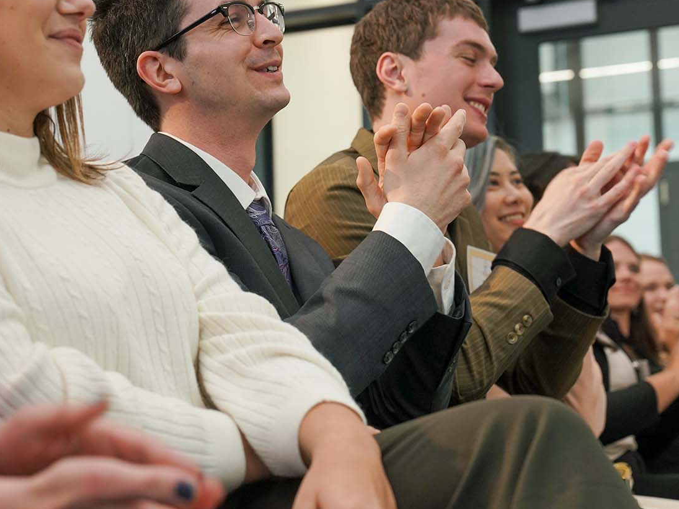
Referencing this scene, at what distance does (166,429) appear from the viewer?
1.13m

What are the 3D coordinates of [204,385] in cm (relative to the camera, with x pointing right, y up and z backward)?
(-16, -15, -135)

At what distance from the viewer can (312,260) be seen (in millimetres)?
1947

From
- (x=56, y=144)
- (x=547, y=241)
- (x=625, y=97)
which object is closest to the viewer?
(x=56, y=144)

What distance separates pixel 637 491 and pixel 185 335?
6.21 ft

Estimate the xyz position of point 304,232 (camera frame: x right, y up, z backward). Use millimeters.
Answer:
(-67, 41, -2157)

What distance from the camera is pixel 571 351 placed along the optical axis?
2264 millimetres

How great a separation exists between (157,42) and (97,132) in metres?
2.76

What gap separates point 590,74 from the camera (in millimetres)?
5151

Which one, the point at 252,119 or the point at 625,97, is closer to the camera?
the point at 252,119

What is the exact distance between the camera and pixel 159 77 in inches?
89.9

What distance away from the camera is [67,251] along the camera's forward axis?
126 centimetres

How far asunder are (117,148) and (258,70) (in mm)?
2749

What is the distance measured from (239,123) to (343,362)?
2.84ft

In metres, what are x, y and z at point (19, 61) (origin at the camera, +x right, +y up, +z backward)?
(-0.37, 0.23, -1.34)

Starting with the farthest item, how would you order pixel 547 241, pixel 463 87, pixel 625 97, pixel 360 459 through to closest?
1. pixel 625 97
2. pixel 463 87
3. pixel 547 241
4. pixel 360 459

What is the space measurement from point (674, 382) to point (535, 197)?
2.16 ft

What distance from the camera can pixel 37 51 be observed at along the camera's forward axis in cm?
135

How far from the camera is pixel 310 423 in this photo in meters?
1.19

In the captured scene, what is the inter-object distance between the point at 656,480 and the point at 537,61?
8.79 ft

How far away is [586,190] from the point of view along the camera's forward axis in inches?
83.1

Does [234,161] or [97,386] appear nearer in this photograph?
[97,386]

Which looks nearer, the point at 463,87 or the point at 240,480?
the point at 240,480
